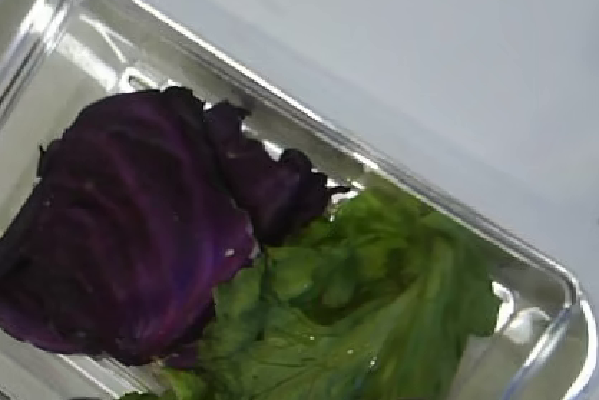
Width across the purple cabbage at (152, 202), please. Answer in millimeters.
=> 118mm
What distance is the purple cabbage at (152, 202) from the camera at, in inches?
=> 9.3in
